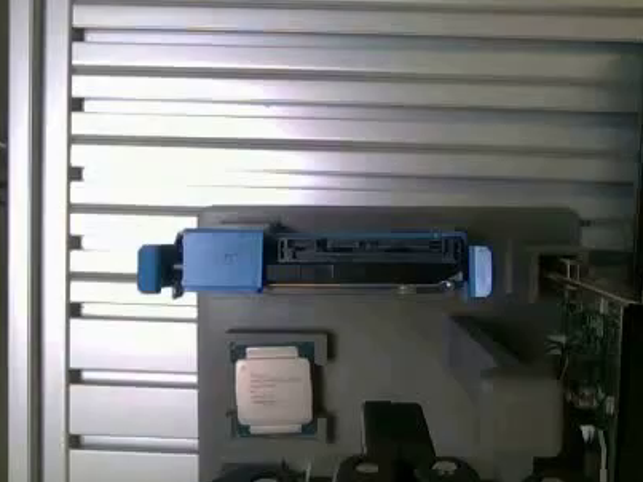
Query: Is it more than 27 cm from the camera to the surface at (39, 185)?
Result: Yes.
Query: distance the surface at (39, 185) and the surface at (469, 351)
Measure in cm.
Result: My estimate is 26.5 cm.
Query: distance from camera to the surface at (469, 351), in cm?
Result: Estimated at 28.1 cm.
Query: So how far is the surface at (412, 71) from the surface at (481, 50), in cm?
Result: ~4.1 cm
